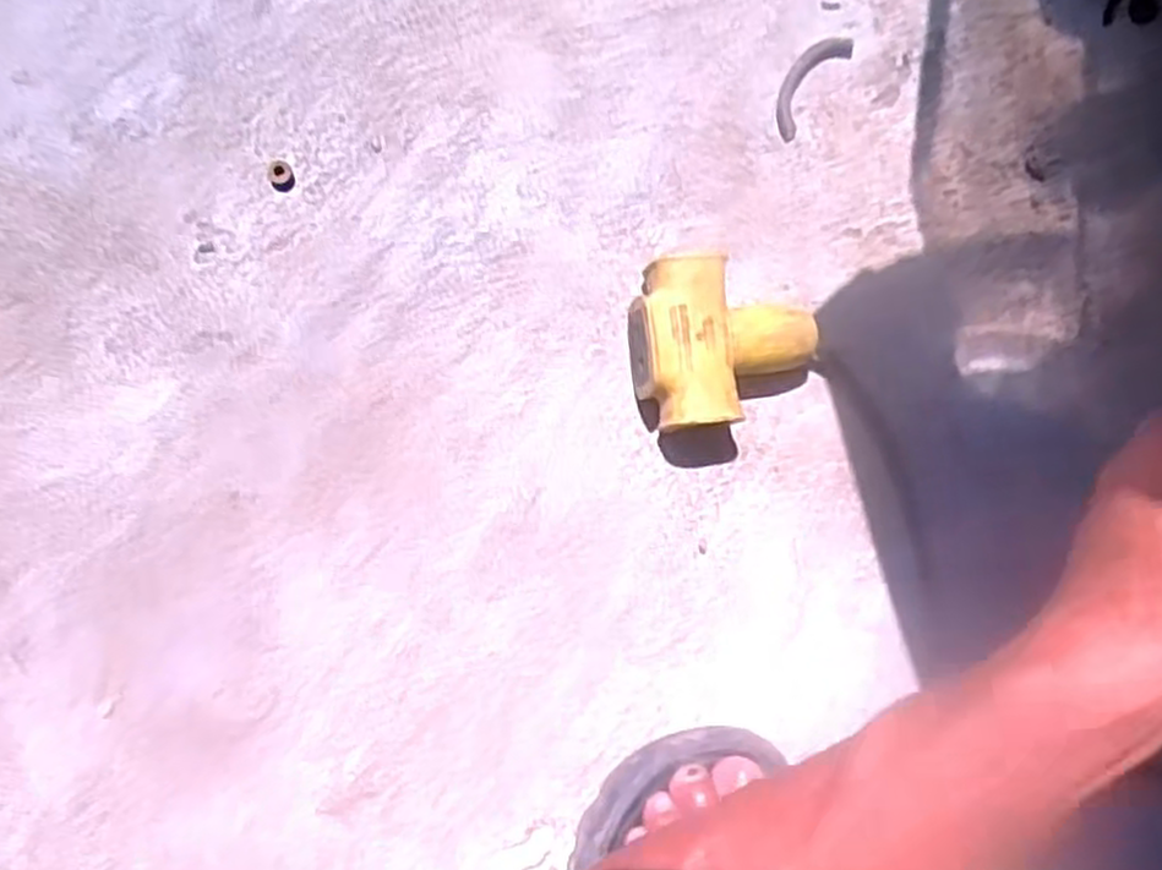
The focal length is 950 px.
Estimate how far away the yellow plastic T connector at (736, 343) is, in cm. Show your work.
Endpoints: (628, 340), (819, 340)
True size ≈ 9.4 cm
Size in pixels = 819 - 628 = 191 px
Distance = focal length · true size / size in pixels = 950 · 9.4 / 191 = 46.8 cm
